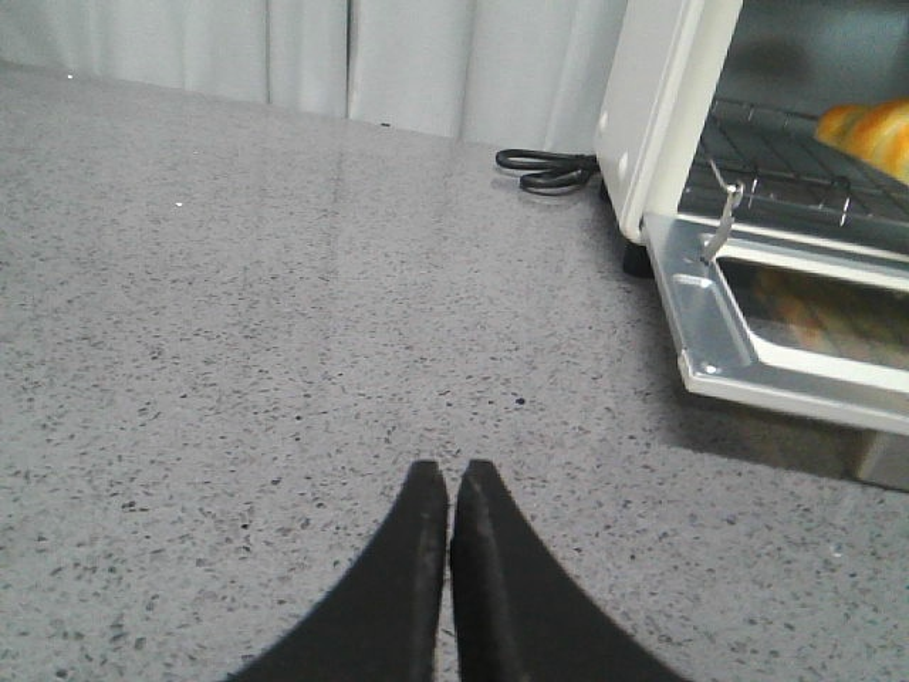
**Hey, is the bread seen at <872, 134> within 20cm of your fingertips right now?**
No.

